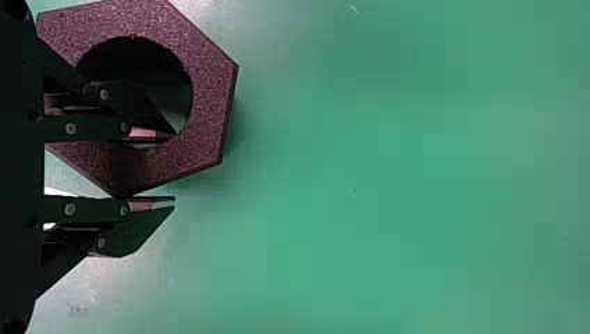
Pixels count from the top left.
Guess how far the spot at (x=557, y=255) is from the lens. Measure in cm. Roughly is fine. About 32 cm.
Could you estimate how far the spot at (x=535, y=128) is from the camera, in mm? About 323 mm.
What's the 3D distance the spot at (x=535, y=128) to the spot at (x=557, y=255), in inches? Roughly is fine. About 5 in.
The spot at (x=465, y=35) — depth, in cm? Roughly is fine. About 32 cm.
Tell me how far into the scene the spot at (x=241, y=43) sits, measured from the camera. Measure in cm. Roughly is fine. About 29 cm.
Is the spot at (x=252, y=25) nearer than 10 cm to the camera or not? No.
